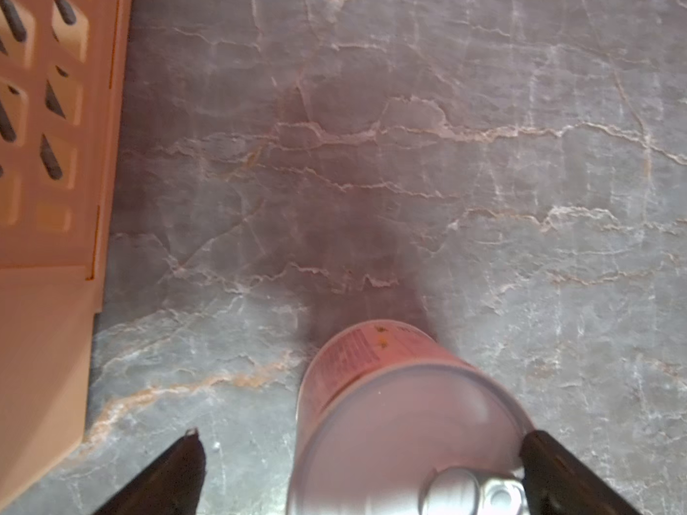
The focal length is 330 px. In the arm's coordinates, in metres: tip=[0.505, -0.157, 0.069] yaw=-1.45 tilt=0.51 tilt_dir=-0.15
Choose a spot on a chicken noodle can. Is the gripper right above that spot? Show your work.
Chicken noodle can: at (413, 429)
Where the gripper would land: (362, 449)
Offset right in the picture ~ 0.013 m
Offset up in the picture ~ 0.007 m
Picture right, in the arm's axes = (cos(yaw), sin(yaw)) = (cos(-1.45), sin(-1.45)) = (0.121, -0.993)
Picture up, in the arm's axes = (-sin(yaw), cos(yaw)) = (0.993, 0.121)
Move = offset right * picture right + offset up * picture up = 0.013 * (0.121, -0.993) + 0.007 * (0.993, 0.121) = (0.009, -0.012) m
New position = tip + move = (0.505, -0.157) + (0.009, -0.012) = (0.514, -0.169) m
Length of the move = sqrt(0.009**2 + (-0.012)**2) = 0.015 m
Lined up (within 0.02 m)? 0.015 < 0.02, so yes
